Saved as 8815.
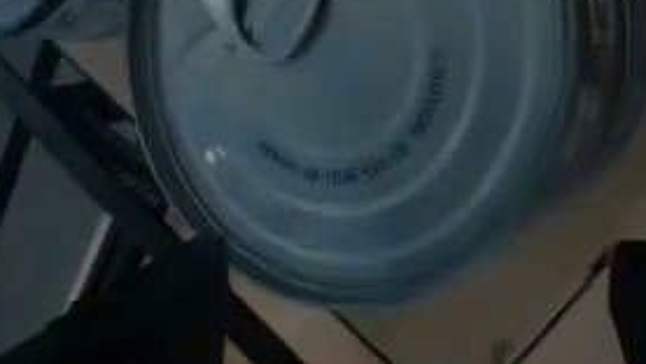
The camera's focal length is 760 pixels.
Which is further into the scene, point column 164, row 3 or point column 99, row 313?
Point column 164, row 3
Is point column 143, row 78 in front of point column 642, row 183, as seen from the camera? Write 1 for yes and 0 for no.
1
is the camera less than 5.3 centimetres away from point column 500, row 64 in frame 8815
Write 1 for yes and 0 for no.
0
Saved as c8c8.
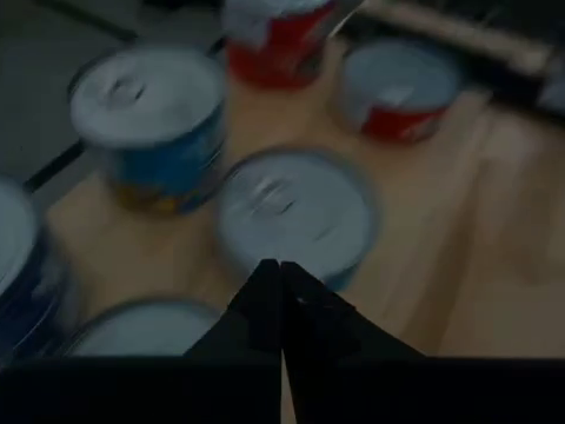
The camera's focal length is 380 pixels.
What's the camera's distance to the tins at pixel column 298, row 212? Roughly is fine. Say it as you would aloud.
Nineteen centimetres
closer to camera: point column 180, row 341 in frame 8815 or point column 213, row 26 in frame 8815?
Point column 180, row 341 in frame 8815
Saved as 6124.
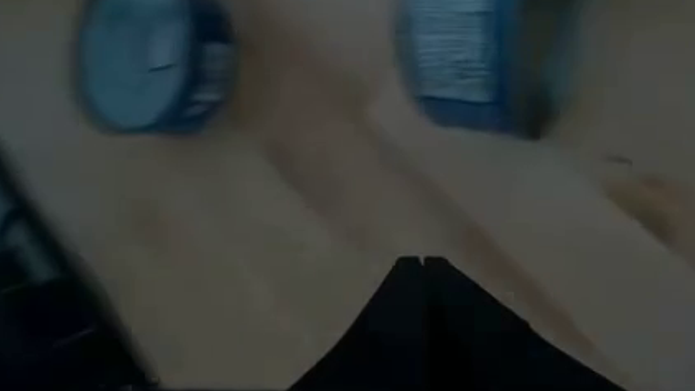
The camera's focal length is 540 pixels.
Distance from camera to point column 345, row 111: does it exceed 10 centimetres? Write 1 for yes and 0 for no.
1
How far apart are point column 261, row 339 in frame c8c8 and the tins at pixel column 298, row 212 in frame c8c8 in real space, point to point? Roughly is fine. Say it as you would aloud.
Thirteen centimetres
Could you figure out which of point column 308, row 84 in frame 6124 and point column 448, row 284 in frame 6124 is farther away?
Point column 308, row 84 in frame 6124
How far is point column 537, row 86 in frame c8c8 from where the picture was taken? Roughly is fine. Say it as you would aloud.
Fifty-six centimetres
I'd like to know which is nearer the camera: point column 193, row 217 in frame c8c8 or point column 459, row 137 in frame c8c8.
Point column 193, row 217 in frame c8c8
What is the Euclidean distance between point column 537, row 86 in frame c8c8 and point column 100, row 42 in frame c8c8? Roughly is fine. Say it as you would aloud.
Two hundred six centimetres
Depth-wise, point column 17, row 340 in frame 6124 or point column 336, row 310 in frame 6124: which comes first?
Point column 336, row 310 in frame 6124
